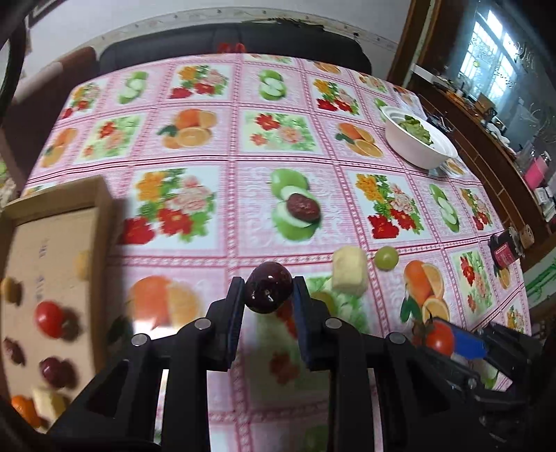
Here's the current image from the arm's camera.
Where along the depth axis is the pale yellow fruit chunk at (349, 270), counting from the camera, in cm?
It's about 14.6 cm away.
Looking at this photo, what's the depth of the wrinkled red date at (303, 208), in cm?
I'd say 18.6 cm.
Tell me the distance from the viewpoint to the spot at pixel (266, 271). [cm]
I'd estimate 11.3 cm.
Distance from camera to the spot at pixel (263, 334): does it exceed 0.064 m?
Yes
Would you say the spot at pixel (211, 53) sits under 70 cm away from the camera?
No
